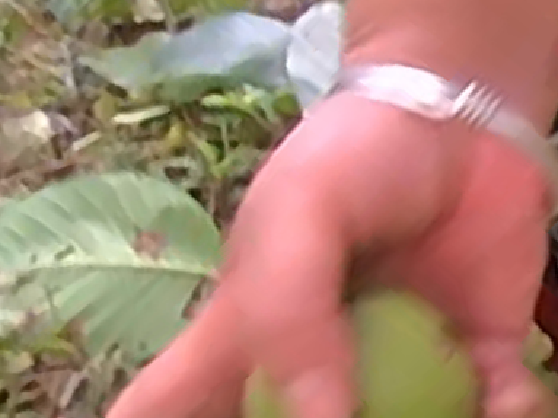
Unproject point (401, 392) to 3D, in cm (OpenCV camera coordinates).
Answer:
(2.6, 3.8, 23.5)

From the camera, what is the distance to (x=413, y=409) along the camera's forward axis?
23.6 centimetres

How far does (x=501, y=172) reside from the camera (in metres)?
0.27

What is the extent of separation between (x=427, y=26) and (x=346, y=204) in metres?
0.06

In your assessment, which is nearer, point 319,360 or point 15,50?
point 319,360

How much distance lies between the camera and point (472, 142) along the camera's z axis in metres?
0.26

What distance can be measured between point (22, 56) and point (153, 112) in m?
0.20

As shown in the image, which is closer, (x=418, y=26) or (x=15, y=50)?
(x=418, y=26)

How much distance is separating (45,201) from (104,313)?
0.08m

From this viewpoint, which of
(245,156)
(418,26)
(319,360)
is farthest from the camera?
(245,156)

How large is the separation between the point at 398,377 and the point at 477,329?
45 millimetres

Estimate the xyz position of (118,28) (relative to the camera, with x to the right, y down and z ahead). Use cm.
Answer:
(-12.9, -14.9, 94.1)

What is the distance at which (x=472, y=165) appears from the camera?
26.4 cm

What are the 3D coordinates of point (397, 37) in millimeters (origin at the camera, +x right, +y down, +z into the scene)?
(29, -42, 269)

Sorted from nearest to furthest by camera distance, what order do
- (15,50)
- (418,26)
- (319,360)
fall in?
(319,360)
(418,26)
(15,50)

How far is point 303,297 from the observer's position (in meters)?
0.22

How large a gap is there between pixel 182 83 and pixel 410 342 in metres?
0.49

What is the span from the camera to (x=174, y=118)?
2.390 feet

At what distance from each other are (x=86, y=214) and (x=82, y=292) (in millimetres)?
47

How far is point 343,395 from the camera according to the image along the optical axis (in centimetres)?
22.7

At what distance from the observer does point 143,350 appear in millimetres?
580

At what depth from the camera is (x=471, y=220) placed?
26.8 centimetres
